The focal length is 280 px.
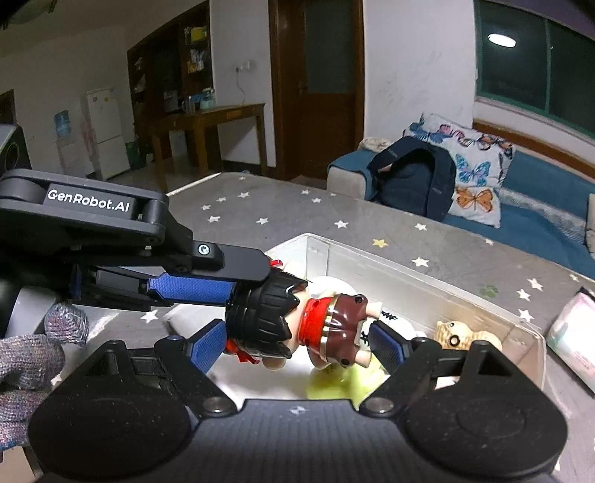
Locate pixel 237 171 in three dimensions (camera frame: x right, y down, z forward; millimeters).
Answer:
(-662, -946, 2874)

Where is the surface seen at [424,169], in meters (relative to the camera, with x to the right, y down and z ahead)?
(0.564, -0.395, 1.101)

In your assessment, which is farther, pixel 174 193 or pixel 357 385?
pixel 174 193

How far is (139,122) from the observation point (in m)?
3.507

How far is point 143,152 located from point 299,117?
9.376ft

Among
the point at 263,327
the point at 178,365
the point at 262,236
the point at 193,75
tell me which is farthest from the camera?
the point at 193,75

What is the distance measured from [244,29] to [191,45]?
1.011 m

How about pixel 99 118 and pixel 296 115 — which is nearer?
pixel 296 115

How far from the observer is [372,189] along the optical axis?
1.229m

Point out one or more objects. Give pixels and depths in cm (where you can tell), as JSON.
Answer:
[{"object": "yellow-green toy", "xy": [342, 383], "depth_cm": 18.1}, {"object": "pink-white packet", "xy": [569, 334]}, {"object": "tan plush", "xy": [461, 334], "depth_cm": 19.8}, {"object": "dark backpack", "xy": [413, 175], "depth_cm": 113.1}, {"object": "white container", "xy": [409, 268]}]

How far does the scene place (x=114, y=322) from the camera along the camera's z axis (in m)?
0.294

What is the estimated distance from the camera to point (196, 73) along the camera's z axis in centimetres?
257.6

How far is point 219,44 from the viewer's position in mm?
2091

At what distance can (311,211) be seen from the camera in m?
0.525

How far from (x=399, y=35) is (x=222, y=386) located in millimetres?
2077

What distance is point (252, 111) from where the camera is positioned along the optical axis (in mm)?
2186

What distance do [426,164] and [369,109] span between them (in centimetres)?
94.1

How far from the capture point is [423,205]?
3.723 feet
